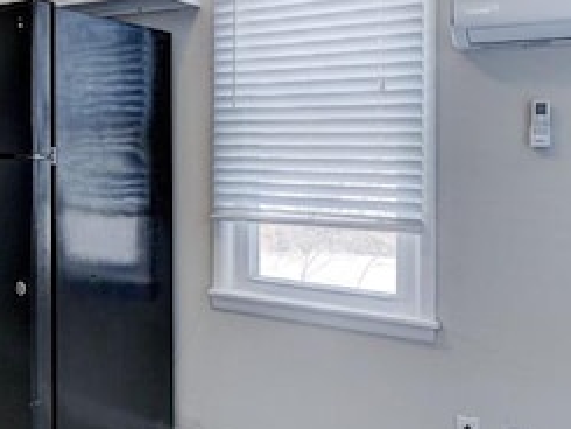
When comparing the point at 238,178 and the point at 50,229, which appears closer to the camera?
the point at 50,229

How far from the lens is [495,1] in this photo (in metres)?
2.08

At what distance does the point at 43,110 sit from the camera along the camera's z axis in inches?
83.4

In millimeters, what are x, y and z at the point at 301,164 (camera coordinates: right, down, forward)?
(46, -189, 2604)

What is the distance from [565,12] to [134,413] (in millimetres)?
1967

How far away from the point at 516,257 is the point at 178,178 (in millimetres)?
1279

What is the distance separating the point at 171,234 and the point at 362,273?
79cm

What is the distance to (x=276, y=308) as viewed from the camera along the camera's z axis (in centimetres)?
270

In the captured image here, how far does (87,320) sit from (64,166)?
549mm

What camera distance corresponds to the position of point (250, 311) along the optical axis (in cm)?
275

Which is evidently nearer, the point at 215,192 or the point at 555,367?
the point at 555,367

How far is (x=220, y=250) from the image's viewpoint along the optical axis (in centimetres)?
280

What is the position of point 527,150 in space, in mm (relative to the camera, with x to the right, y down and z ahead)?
(730, -207, 2305)

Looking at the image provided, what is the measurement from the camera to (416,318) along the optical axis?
2.49m

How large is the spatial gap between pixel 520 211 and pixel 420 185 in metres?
0.31

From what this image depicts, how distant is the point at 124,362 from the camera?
8.56 ft

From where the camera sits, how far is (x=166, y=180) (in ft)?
9.21

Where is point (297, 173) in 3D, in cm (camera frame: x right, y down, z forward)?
(3, -16, 261)

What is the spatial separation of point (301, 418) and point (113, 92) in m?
1.38

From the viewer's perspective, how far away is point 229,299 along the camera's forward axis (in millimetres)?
2776
